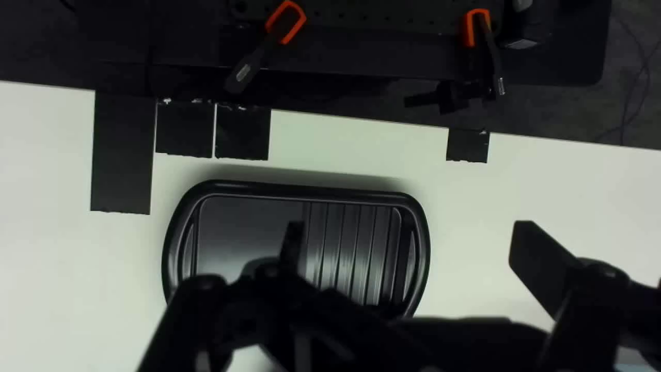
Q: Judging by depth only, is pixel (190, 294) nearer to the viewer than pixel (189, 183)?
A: yes
